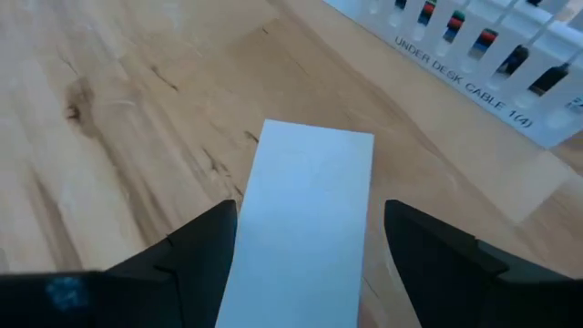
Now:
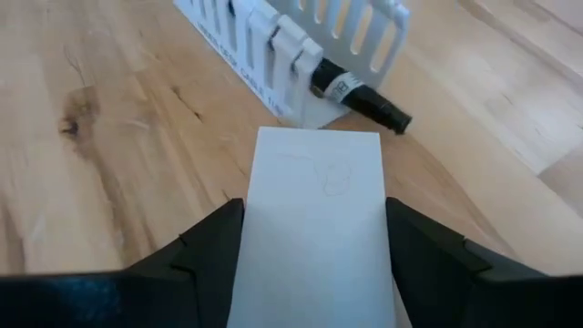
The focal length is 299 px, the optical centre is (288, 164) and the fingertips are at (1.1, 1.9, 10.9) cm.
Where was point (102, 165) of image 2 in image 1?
[104, 139]
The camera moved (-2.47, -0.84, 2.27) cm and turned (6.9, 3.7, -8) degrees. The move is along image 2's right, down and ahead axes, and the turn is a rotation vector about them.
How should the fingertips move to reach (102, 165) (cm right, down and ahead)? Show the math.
Match in image 1: (104, 139)
Lens distortion: small
Corrected for the turn = (104, 139) rotated by (-6.9, -3.7, 8) degrees = (81, 147)
Shift in x = 81 - 102 = -21 px
Pixels from centre = 81 - 288 = -207 px
Depth = (focal length · move right - pixels from centre · move ahead) / shift = (299 · (-2.47) - (-207) · 2.27) / (-21) = (-738.53 - (-469.89)) / (-21) = -268.64 / (-21) = 12.8 cm
Right of the camera = (x - centre x) · depth / focal length = (102 - 288) · 12.8 / 299 = -8.0 cm
Down from the camera = (y - centre y) · depth / focal length = (165 - 164) · 12.8 / 299 = 0.0 cm
Offset = (right, down, depth) - fingertips = (-8.0, 0.0, 12.8) - (1.1, 1.9, 10.9) = (-9.1, -1.9, 1.9) cm
Between the fingers? no
